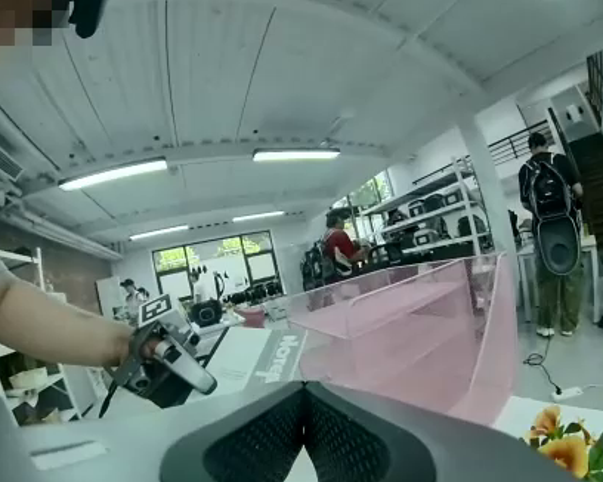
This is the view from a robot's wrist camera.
[request] Locate any organizer and estimate the distance from the camera (feet).
[reply] (424,326), 1.0ft
